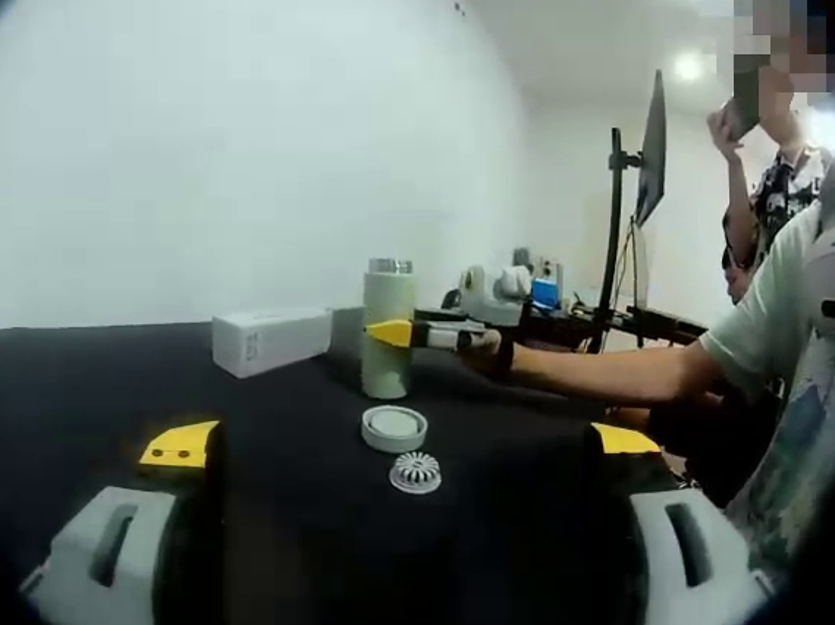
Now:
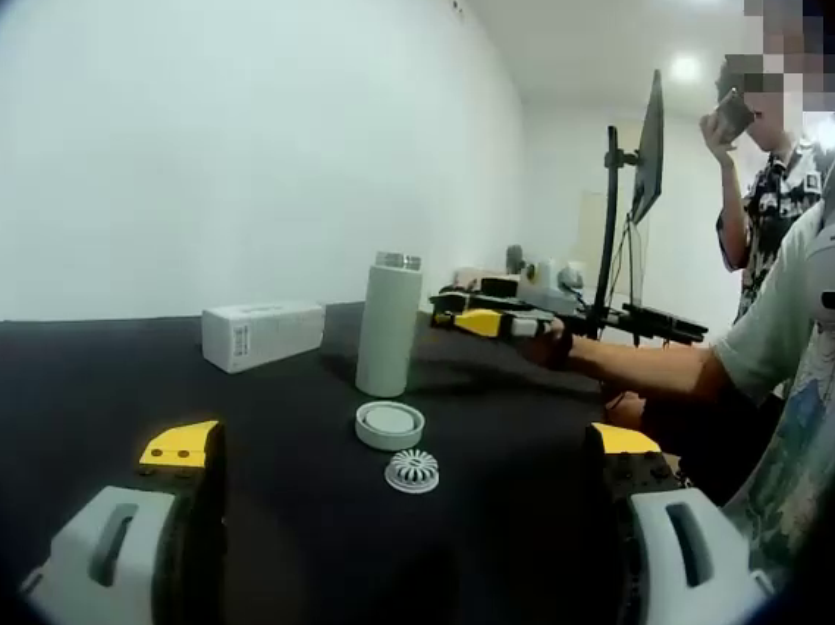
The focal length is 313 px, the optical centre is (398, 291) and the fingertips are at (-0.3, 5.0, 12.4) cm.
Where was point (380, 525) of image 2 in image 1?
[384, 524]
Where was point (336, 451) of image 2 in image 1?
[341, 453]
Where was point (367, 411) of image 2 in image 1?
[373, 415]
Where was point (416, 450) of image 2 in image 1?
[419, 452]
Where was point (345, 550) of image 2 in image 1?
[350, 547]
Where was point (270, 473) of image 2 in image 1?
[278, 474]
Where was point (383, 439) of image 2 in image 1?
[388, 442]
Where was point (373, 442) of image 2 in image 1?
[378, 445]
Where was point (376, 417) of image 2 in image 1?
[381, 420]
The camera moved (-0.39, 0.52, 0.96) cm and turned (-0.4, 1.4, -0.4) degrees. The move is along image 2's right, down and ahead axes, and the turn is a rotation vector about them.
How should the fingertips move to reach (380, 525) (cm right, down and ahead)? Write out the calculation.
In image 1: (384, 524)
Lens distortion: too large to triangulate
Estimated depth: about 15.4 cm
Right of the camera: about -1.1 cm
Down from the camera: about 14.6 cm
From the fingertips = (right, down, depth) - fingertips = (-1.1, 14.6, 15.4) - (-0.3, 5.0, 12.4) = (-0.8, 9.6, 3.0) cm
Between the fingers? no
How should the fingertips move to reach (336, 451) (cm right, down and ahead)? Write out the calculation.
In image 1: (341, 453)
Lens distortion: too large to triangulate
Estimated depth: about 23.0 cm
Right of the camera: about -5.1 cm
Down from the camera: about 13.1 cm
From the fingertips = (right, down, depth) - fingertips = (-5.1, 13.1, 23.0) - (-0.3, 5.0, 12.4) = (-4.8, 8.1, 10.6) cm
Between the fingers? no
